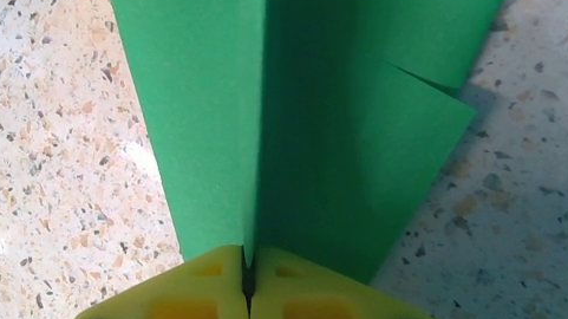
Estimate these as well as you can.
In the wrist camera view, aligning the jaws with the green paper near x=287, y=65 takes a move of one centimetre right and four centimetres up.
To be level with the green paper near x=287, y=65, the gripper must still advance two centimetres.
